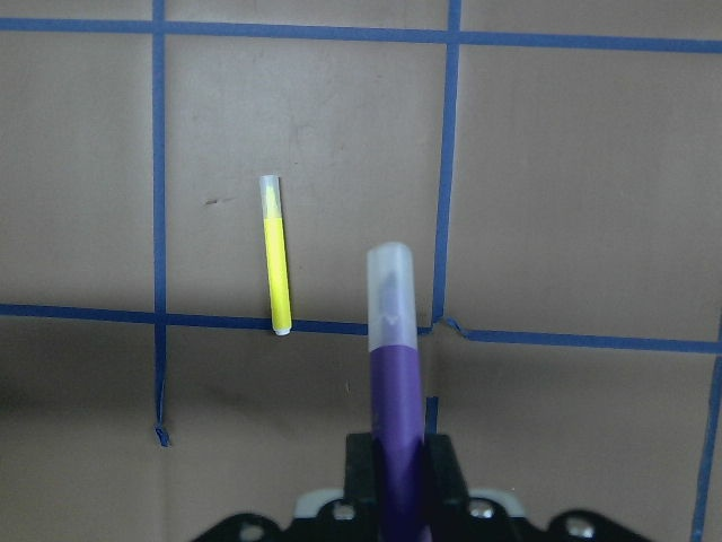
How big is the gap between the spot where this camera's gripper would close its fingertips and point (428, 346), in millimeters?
288

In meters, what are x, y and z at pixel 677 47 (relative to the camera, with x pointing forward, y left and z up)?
(0.410, -0.246, 0.176)

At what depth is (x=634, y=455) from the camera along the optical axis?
450mm

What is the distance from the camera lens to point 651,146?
0.42 meters

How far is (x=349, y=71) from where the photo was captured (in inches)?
16.62

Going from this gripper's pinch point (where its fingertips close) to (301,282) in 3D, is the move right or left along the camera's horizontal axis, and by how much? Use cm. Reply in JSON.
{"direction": "left", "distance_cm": 6.6}

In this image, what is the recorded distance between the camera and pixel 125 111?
1.417 ft

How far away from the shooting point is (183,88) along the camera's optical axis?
42.8cm

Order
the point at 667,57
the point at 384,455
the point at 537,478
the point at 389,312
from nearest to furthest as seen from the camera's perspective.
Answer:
1. the point at 384,455
2. the point at 389,312
3. the point at 667,57
4. the point at 537,478

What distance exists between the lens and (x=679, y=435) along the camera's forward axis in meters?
0.45

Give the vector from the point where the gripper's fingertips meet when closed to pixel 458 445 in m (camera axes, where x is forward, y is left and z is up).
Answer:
(0.295, -0.069, -0.094)

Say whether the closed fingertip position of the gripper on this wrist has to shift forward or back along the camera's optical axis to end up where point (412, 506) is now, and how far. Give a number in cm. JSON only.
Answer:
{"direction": "back", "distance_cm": 2.6}

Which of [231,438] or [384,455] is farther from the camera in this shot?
[231,438]

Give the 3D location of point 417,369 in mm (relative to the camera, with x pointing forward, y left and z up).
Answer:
(159, -16, -30)

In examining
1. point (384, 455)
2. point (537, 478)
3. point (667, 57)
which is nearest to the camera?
point (384, 455)

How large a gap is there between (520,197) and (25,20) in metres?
0.43

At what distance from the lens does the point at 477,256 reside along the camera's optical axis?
1.428ft

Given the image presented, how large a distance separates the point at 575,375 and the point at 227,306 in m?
0.30

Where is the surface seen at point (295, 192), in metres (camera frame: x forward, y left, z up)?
(0.435, 0.059, 0.065)

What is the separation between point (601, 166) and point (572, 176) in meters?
0.03

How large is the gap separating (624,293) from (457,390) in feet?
0.53

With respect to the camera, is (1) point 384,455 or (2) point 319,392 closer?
(1) point 384,455

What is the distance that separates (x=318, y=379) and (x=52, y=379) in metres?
0.24

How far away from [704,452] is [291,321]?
37.3 centimetres

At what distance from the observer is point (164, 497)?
47.1 cm

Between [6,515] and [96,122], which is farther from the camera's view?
[6,515]

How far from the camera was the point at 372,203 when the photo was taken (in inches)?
17.07
